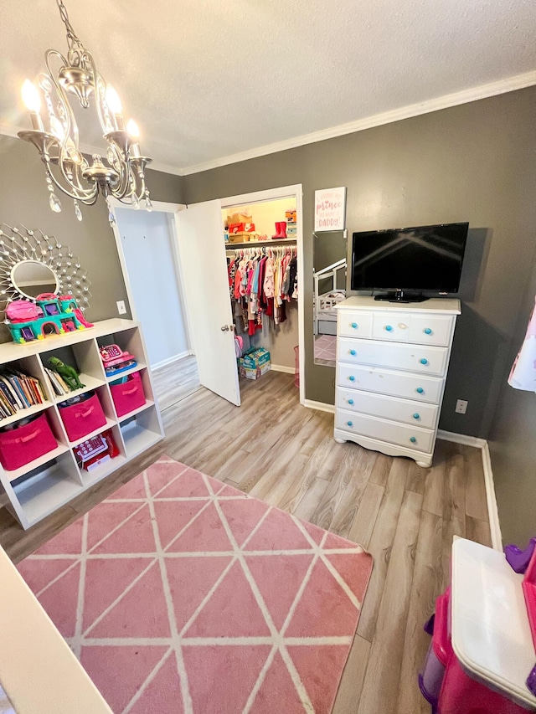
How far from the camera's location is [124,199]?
2.74 meters

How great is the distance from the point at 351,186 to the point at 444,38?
37.8 inches

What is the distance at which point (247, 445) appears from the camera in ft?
7.94

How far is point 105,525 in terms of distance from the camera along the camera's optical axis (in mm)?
1765

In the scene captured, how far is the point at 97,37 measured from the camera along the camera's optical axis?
1.14 metres

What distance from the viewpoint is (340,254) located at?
7.72 ft

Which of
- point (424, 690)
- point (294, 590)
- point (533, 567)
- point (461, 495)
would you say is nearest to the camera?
point (533, 567)

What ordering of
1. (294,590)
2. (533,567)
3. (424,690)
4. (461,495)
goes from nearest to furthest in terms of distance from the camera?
(533,567) < (424,690) < (294,590) < (461,495)

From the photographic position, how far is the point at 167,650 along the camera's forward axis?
1194 mm

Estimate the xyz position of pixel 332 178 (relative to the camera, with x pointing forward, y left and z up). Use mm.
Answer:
(2223, -504, 1385)

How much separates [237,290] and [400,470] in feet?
8.14

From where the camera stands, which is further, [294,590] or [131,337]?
[131,337]

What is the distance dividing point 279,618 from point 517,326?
2.17 m

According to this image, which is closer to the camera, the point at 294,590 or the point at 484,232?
the point at 294,590

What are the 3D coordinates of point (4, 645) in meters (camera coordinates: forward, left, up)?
(0.55, 0.51, -0.56)

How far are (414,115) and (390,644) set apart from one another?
2867 millimetres

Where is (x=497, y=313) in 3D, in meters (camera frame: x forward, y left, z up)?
(1.94, -1.55, 0.29)

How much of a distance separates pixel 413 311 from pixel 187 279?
2.33 meters

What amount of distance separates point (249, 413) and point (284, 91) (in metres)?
2.44

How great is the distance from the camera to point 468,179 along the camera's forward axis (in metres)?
1.82

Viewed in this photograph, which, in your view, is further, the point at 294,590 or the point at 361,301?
the point at 361,301

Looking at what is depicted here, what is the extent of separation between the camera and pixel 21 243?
193 centimetres

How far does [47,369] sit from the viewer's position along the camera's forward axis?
189 centimetres
